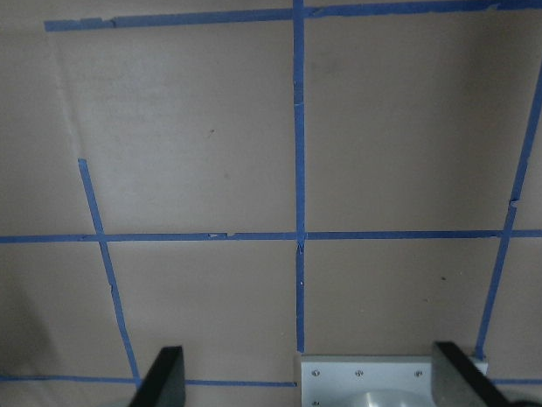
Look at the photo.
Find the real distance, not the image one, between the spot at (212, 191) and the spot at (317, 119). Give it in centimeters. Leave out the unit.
14.3
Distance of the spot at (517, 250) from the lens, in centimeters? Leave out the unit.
47.4
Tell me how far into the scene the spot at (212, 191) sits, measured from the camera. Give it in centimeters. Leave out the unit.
46.6
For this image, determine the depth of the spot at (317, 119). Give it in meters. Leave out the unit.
0.424
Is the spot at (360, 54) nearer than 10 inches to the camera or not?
no
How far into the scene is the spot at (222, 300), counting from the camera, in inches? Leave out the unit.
21.0
